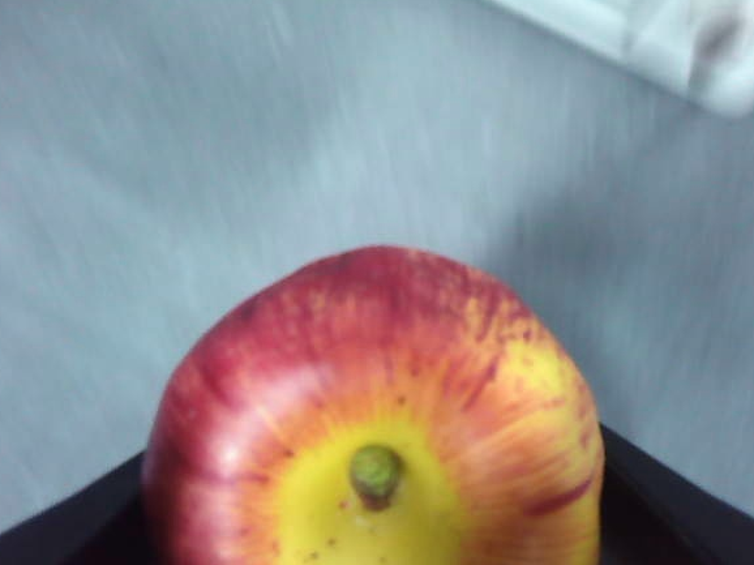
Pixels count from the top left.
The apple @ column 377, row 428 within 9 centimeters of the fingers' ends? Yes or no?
yes
